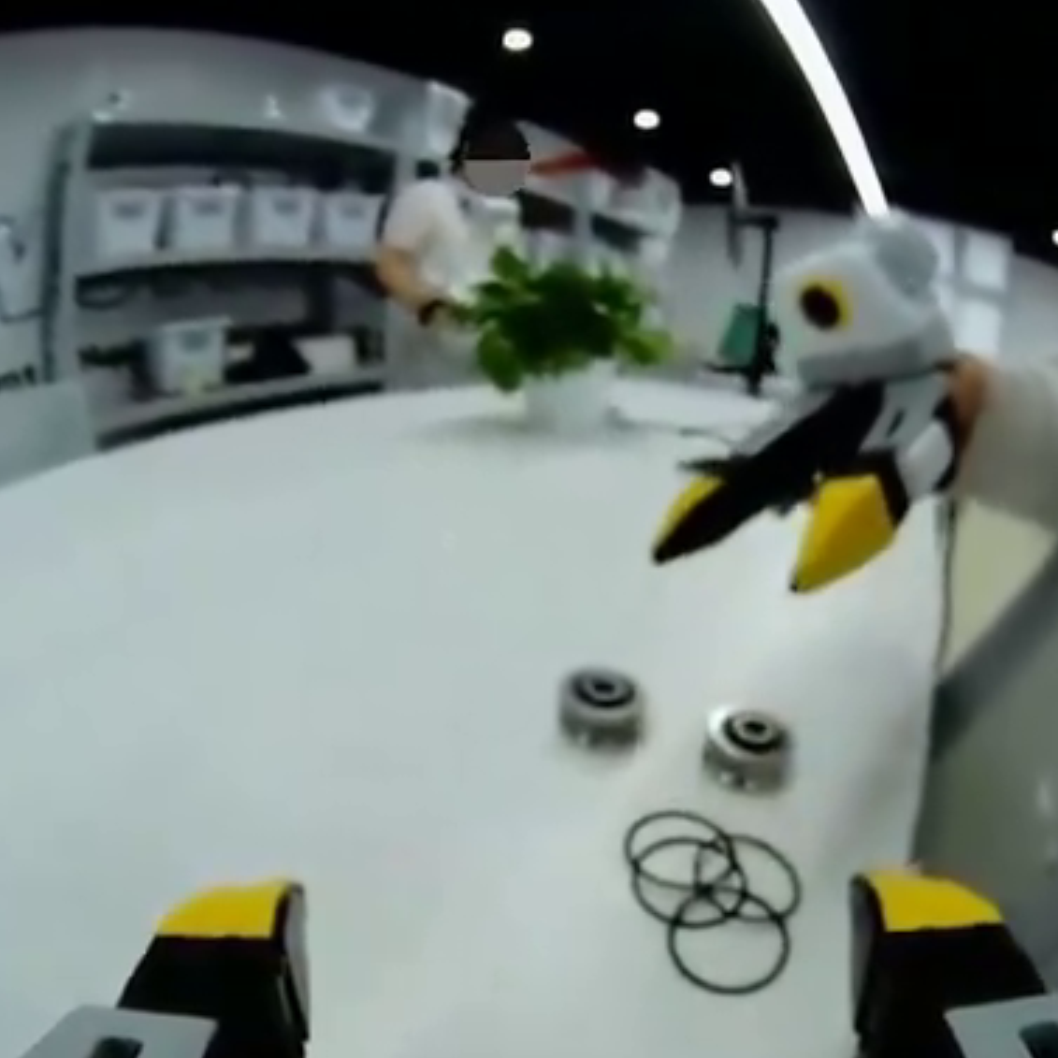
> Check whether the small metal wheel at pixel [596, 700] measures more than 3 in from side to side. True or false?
false
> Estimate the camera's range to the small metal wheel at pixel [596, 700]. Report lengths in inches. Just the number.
10.8
